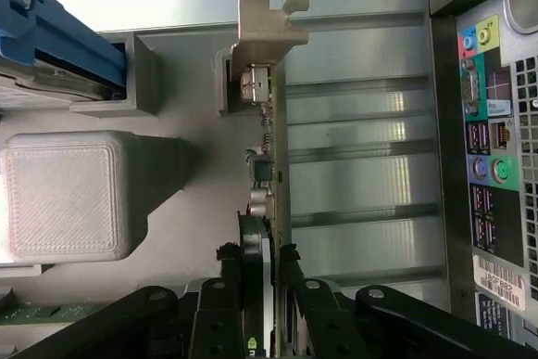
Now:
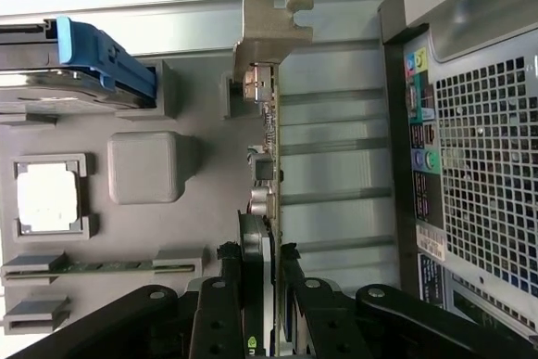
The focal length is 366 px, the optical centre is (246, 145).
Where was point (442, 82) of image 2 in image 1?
[527, 61]
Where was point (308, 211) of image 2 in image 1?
[329, 235]
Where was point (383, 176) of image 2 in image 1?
[428, 190]
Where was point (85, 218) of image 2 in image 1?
hidden
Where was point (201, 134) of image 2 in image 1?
[190, 135]
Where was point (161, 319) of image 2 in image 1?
on the gripper
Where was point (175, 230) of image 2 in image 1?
[156, 261]
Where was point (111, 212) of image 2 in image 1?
hidden
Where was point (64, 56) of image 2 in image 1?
out of view
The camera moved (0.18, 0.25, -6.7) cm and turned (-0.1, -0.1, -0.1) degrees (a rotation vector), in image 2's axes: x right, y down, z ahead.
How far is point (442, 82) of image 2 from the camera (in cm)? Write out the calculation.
Match in image 1: (527, 61)
Lens distortion: small
Without the rotation = (527, 61) rotated by (0.1, 0.1, 0.1) degrees = (528, 61)
Shift in x = 528 - 442 = 86 px
Pixels from centre = 528 - 246 = 282 px
Depth = (focal length * move right - pixels from centre * move ahead) / shift = (366 * 0.18 - 282 * (-6.7)) / 86 = (65.88 - (-1889.4)) / 86 = 1955.28 / 86 = 22.7 cm
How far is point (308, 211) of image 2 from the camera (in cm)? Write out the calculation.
Match in image 1: (329, 235)
Lens distortion: small
Without the rotation = (329, 235) rotated by (0.1, 0.1, 0.1) degrees = (329, 235)
Shift in y = 235 - 211 = 24 px
Pixels from centre = 235 - 145 = 90 px
Depth = (focal length * move down - pixels from centre * move ahead) / shift = (366 * 0.25 - 90 * (-6.7)) / 24 = (91.5 - (-603)) / 24 = 694.5 / 24 = 28.9 cm
